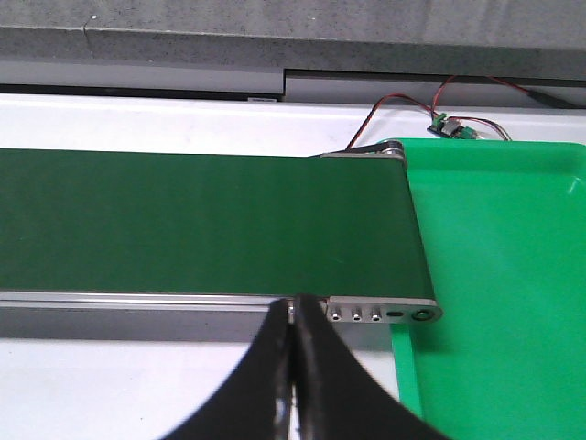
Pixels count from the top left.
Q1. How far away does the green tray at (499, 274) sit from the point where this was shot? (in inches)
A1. Approx. 16.0 in.

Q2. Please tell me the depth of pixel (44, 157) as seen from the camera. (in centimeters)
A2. Approx. 40.2 cm.

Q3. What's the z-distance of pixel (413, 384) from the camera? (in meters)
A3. Approx. 0.312 m.

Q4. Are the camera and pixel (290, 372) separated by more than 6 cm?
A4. Yep.

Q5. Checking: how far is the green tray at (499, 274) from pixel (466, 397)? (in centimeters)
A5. Approx. 12.3 cm.

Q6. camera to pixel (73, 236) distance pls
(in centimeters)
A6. Approx. 34.4 cm.

